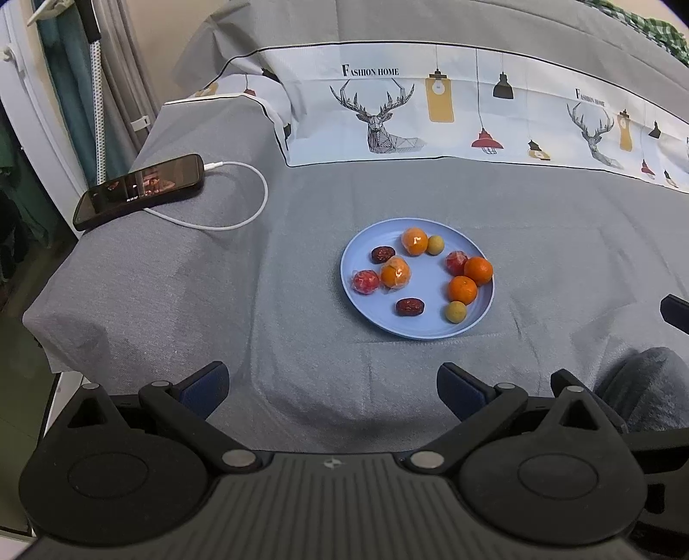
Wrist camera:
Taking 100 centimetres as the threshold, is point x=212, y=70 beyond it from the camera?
no
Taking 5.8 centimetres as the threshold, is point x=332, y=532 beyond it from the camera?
no
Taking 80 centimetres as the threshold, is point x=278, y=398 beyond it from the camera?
no
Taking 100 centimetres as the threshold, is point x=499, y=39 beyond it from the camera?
no
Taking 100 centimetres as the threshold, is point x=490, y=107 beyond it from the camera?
no
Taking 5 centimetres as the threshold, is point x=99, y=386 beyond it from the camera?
yes
